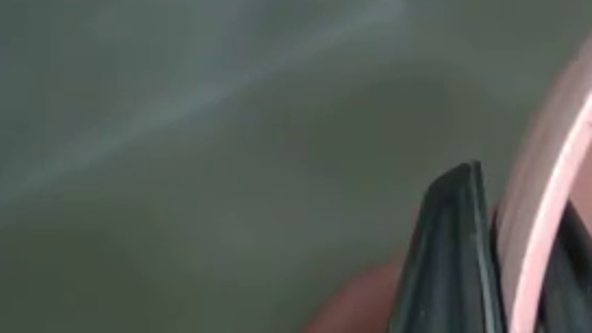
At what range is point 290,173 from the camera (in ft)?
1.289

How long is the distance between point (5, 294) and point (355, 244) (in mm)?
181

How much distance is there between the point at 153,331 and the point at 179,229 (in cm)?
6.0

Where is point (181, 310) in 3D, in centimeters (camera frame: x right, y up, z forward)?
(-6.1, -8.0, 41.1)

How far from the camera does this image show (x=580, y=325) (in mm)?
80

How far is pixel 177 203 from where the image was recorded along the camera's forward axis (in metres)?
0.400

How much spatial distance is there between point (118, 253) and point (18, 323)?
0.201 feet

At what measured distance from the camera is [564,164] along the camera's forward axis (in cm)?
8.5

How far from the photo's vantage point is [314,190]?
391 millimetres

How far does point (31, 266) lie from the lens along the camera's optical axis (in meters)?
0.396

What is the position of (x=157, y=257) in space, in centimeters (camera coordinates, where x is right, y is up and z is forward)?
(-7.2, -5.0, 40.2)

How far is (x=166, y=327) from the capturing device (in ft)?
1.334

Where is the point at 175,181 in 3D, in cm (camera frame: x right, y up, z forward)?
(-6.1, -0.9, 39.8)

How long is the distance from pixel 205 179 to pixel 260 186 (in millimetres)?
29

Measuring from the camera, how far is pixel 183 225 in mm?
400

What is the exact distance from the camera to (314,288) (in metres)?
0.384
